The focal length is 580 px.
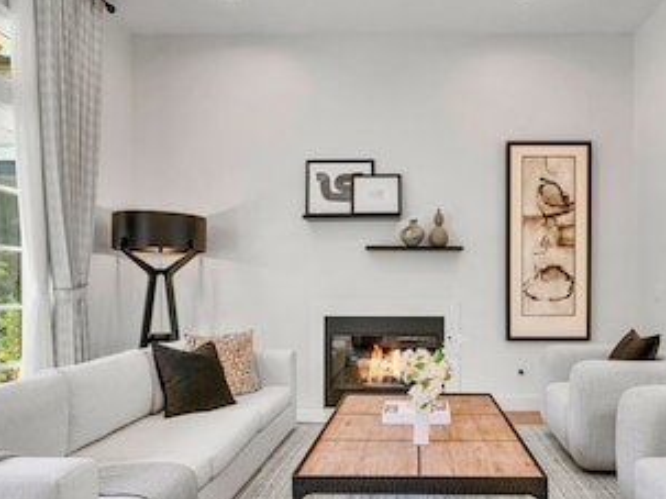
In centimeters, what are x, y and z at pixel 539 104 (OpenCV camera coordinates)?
(175, -120, 471)

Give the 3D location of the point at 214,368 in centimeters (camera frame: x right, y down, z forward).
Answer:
(-65, 69, 338)

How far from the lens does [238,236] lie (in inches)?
198

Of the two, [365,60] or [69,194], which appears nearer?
[69,194]

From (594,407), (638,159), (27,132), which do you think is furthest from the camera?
(638,159)

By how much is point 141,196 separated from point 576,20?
3.84 metres

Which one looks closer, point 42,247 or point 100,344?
point 42,247

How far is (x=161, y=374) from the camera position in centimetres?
328

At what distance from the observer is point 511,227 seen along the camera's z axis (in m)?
4.65

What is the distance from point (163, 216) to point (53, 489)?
295 cm

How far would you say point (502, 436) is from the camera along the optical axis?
8.02 ft

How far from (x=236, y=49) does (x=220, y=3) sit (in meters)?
0.58

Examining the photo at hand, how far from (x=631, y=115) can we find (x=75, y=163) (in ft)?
13.9

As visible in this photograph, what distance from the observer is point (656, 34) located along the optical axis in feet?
13.8

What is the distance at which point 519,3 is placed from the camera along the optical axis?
421cm

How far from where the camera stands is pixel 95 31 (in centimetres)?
444

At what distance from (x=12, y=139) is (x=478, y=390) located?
3.74 meters

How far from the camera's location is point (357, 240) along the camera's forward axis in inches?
192

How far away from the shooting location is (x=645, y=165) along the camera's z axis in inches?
173

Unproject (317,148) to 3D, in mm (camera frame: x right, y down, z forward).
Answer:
(-87, -830, 4958)

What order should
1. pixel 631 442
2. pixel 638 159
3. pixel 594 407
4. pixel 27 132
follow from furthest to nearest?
1. pixel 638 159
2. pixel 27 132
3. pixel 594 407
4. pixel 631 442

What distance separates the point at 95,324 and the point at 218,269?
3.30ft

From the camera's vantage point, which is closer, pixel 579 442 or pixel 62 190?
pixel 579 442
